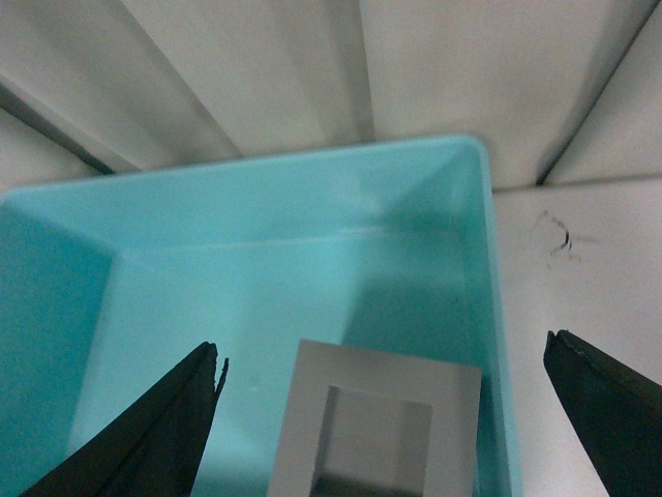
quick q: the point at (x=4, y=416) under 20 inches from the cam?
Yes
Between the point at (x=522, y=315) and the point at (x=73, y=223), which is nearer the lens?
The point at (x=522, y=315)
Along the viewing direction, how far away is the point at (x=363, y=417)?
8.0 inches
